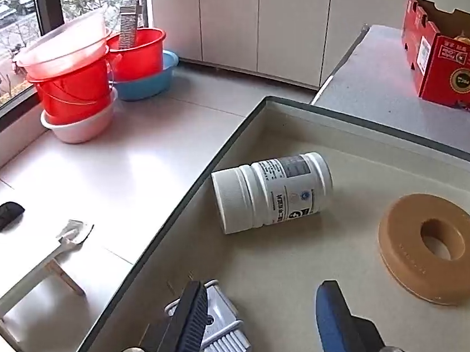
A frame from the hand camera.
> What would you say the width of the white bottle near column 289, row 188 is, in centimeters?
3.7 centimeters
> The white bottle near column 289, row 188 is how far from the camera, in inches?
7.8 inches
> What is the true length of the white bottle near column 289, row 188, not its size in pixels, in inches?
2.7 inches
